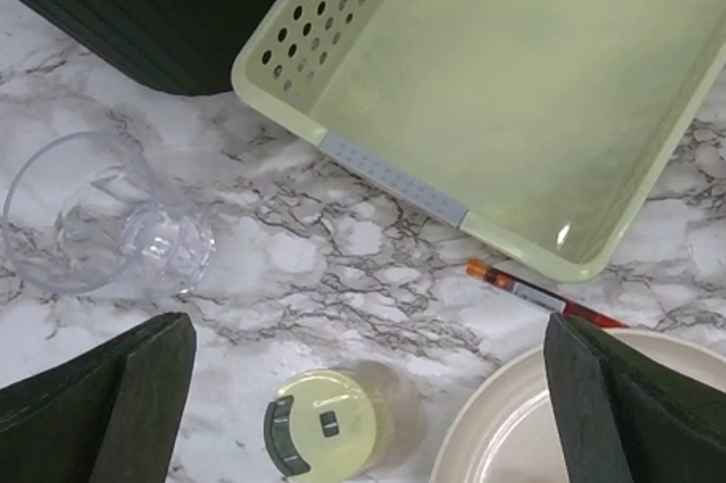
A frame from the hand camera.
Input: For horizontal centring in the photo, must the white plate located at (502, 450) travel left or right?
Output: Left
Input: Moving the white plate located at (502, 450) toward the pen located at (480, 270): up or down, as seen in the picture?
Output: Up
Input: Name the horizontal side of the gripper, as seen in the picture, where the pen located at (480, 270) is.
Output: Right
